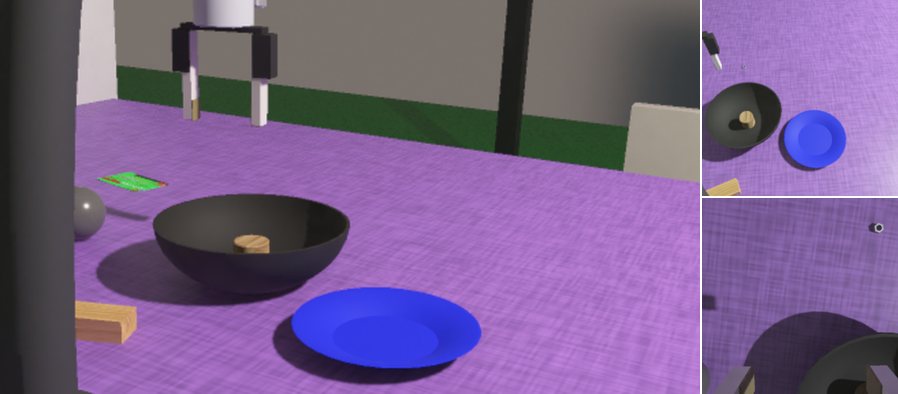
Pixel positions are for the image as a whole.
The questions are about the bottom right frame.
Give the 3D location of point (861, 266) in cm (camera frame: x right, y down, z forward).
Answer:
(7.2, -3.5, 23.5)

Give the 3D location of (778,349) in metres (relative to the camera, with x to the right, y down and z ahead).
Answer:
(-0.027, 0.066, 0.251)

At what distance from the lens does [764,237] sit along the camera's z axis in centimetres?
23.6

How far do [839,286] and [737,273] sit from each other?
0.400 feet

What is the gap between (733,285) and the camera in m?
0.24

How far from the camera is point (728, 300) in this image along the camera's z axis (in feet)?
0.81

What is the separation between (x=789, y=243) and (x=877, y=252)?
0.339ft

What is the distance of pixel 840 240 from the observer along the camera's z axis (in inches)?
9.17

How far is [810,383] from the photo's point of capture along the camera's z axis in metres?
0.23

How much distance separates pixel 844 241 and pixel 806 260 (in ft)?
0.16

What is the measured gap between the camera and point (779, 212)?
0.760 ft

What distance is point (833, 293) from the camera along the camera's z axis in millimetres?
240

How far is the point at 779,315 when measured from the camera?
24.6 cm
